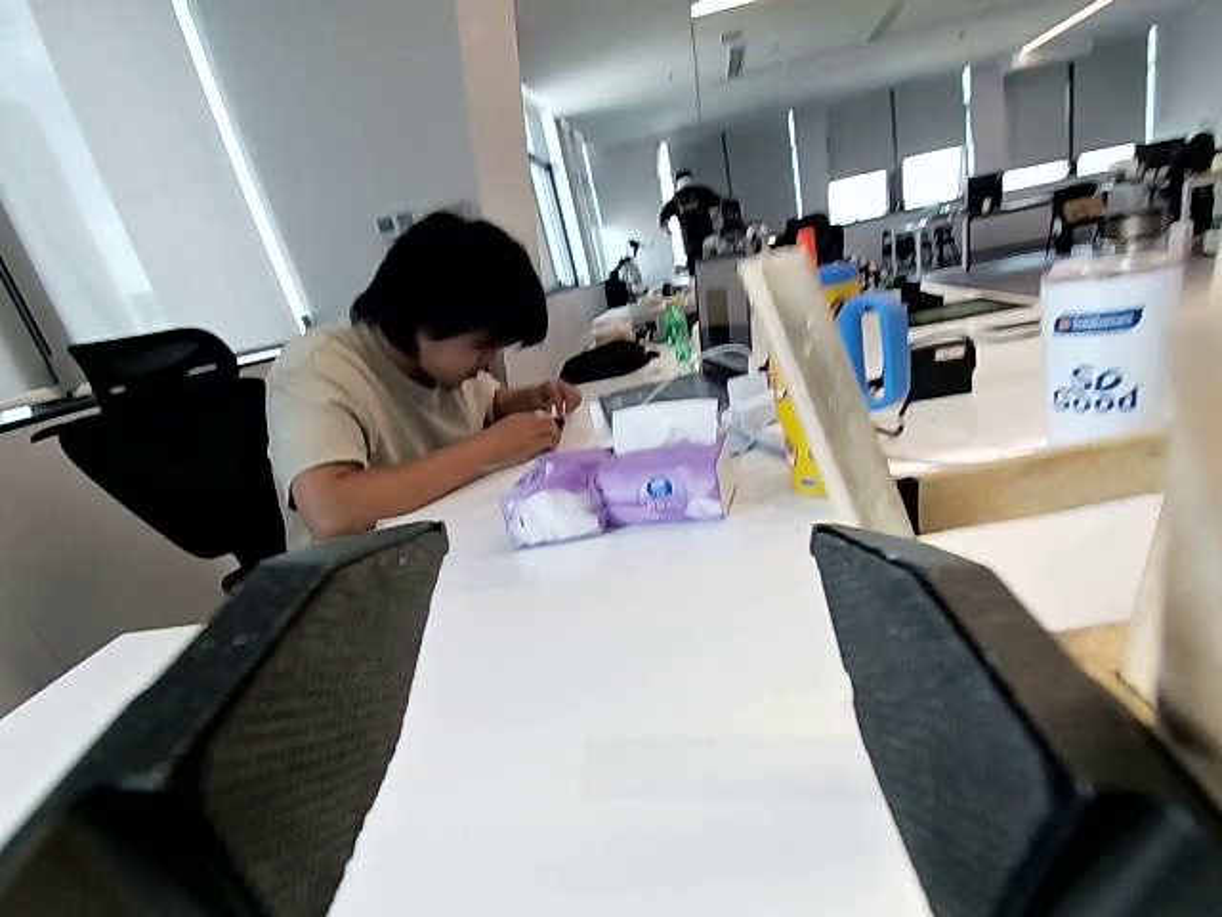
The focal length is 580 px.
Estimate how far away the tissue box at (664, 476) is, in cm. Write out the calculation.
True size ≈ 6.8 cm
Opposite edges: (660, 449), (671, 519)
Apparent size = √((671 − 660)² + (519 − 449)²) = 71 px
Depth = focal length × true size ÷ apparent size = 580 × 6.8 ÷ 71 = 55.5 cm
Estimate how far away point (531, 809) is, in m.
0.285
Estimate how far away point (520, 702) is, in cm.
36.2
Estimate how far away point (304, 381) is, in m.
0.796
